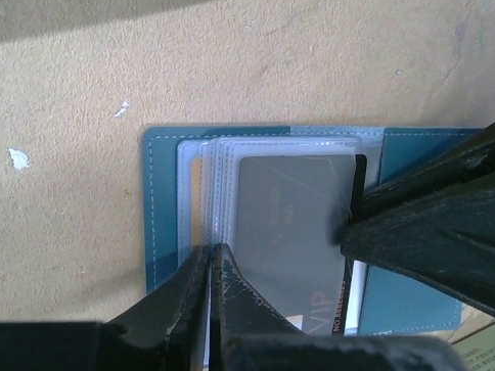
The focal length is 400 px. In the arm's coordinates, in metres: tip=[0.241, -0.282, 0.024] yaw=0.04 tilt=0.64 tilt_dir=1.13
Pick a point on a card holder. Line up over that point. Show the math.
Card holder: pixel (164, 214)
Where the gripper would land: (200, 239)
Offset right in the picture ≈ -0.015 m
Offset up in the picture ≈ 0.014 m
Picture right, in the arm's axes = (cos(yaw), sin(yaw)) = (cos(0.04), sin(0.04)) = (0.999, 0.040)
Picture up, in the arm's axes = (-sin(yaw), cos(yaw)) = (-0.040, 0.999)
Move = offset right · picture right + offset up · picture up = -0.015 · (0.999, 0.040) + 0.014 · (-0.040, 0.999) = (-0.016, 0.013) m
Goal = tip + move = (0.241, -0.282) + (-0.016, 0.013) = (0.225, -0.269) m
Length of the move = √((-0.016)² + 0.013²) = 0.021 m
Lined up before moving (within 0.02 m)? 0.021 ≥ 0.02, so no
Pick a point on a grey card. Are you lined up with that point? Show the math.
Grey card: pixel (294, 235)
Where the gripper would land: (200, 239)
Offset right in the picture ≈ 0.035 m
Offset up in the picture ≈ 0.002 m
Picture right, in the arm's axes = (cos(yaw), sin(yaw)) = (cos(0.04), sin(0.04)) = (0.999, 0.040)
Picture up, in the arm's axes = (-sin(yaw), cos(yaw)) = (-0.040, 0.999)
Move = offset right · picture right + offset up · picture up = 0.035 · (0.999, 0.040) + 0.002 · (-0.040, 0.999) = (0.035, 0.003) m
Goal = tip + move = (0.241, -0.282) + (0.035, 0.003) = (0.276, -0.279) m
Length of the move = √(0.035² + 0.003²) = 0.035 m
Lined up (within 0.02 m)? 0.035 ≥ 0.02, so no
